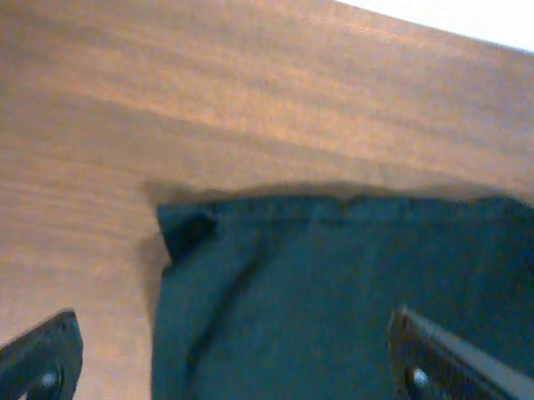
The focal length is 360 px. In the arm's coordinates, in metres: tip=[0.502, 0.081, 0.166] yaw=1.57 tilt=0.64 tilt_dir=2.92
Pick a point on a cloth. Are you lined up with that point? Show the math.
Cloth: pixel (294, 271)
Where the gripper would land if it went straight down: (195, 285)
Error right in the picture ≈ 0.077 m
Error up in the picture ≈ 0.010 m
Picture right, in the arm's axes = (cos(yaw), sin(yaw)) = (cos(1.57), sin(1.57)) = (0.001, 1.000)
Picture up, in the arm's axes = (-sin(yaw), cos(yaw)) = (-1.000, 0.001)
Move = error right · picture right + error up · picture up = 0.077 · (0.001, 1.000) + 0.010 · (-1.000, 0.001) = (-0.010, 0.077) m
Target = tip + move = (0.502, 0.081) + (-0.010, 0.077) = (0.492, 0.158) m
Distance to move = √((-0.010)² + 0.077²) = 0.078 m
Lined up (within 0.02 m)? 0.078 ≥ 0.02, so no
